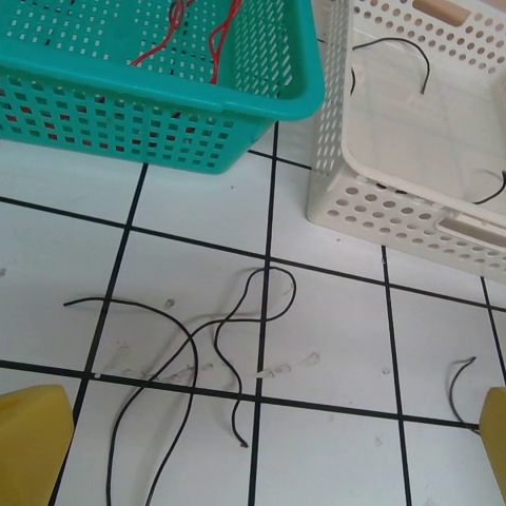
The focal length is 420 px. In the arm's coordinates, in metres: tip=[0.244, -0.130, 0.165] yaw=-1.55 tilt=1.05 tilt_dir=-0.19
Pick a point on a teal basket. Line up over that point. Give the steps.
Teal basket: pixel (32, 71)
Where the gripper would land: (170, 466)
Offset right in the image ≈ -0.100 m
Offset up in the image ≈ 0.153 m
Image right, in the arm's axes = (cos(yaw), sin(yaw)) = (cos(-1.55), sin(-1.55)) = (0.021, -1.000)
Image up, in the arm's axes = (-sin(yaw), cos(yaw)) = (1.000, 0.021)
Move = offset right × image right + offset up × image up = -0.100 × (0.021, -1.000) + 0.153 × (1.000, 0.021) = (0.151, 0.103) m
Target = tip + move = (0.244, -0.130) + (0.151, 0.103) = (0.395, -0.027) m
Length of the move = √(0.151² + 0.103²) = 0.183 m
Lined up to begin with (within 0.02 m)? 0.183 ≥ 0.02, so no
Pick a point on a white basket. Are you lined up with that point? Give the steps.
White basket: pixel (404, 157)
Where the gripper would land: (170, 466)
Offset right in the image ≈ 0.190 m
Offset up in the image ≈ 0.280 m
Image right, in the arm's axes = (cos(yaw), sin(yaw)) = (cos(-1.55), sin(-1.55)) = (0.021, -1.000)
Image up, in the arm's axes = (-sin(yaw), cos(yaw)) = (1.000, 0.021)
Move = offset right × image right + offset up × image up = 0.190 × (0.021, -1.000) + 0.280 × (1.000, 0.021) = (0.284, -0.184) m
Target = tip + move = (0.244, -0.130) + (0.284, -0.184) = (0.528, -0.314) m
Length of the move = √(0.284² + (-0.184)²) = 0.338 m
Lined up (within 0.02 m)? 0.338 ≥ 0.02, so no
